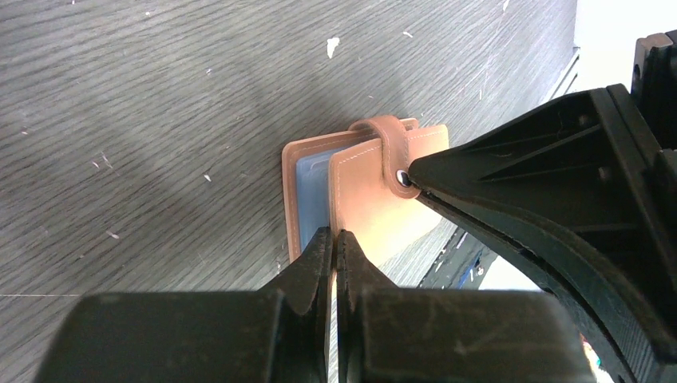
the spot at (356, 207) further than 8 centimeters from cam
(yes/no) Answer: Yes
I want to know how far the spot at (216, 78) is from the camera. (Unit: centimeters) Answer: 12.0 centimeters
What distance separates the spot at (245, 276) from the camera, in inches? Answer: 5.7 inches
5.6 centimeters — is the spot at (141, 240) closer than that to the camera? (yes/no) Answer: No
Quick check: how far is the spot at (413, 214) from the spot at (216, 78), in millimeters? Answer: 118 millimeters
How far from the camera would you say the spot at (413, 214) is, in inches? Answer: 7.3 inches
